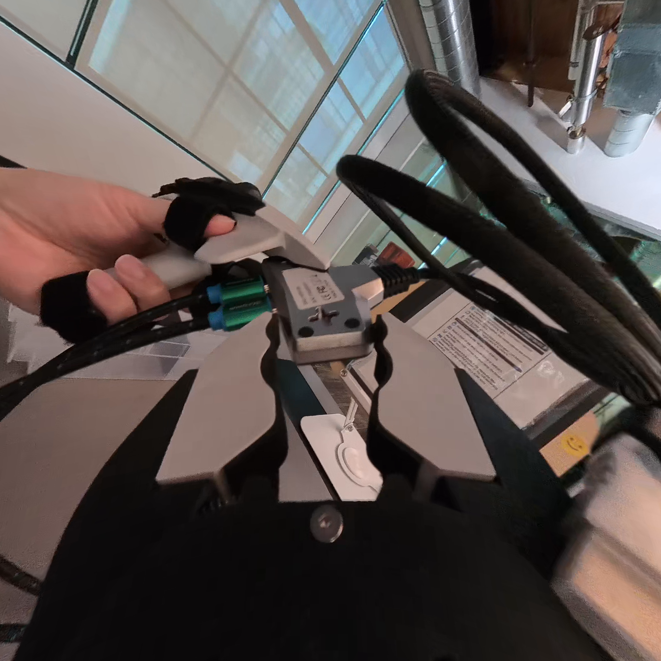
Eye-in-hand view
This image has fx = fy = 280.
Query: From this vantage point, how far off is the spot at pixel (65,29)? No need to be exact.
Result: Roughly 1.7 m.
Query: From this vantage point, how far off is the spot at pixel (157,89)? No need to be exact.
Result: Roughly 2.0 m.
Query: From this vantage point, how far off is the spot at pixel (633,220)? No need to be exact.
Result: Roughly 2.0 m.
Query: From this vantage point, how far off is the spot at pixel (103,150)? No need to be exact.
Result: Roughly 2.0 m.
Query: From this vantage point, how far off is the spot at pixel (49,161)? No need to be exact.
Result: Roughly 1.9 m.
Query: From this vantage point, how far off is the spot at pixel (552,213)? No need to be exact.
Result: Roughly 3.1 m.
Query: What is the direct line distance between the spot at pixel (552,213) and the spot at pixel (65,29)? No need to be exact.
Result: Roughly 4.4 m.
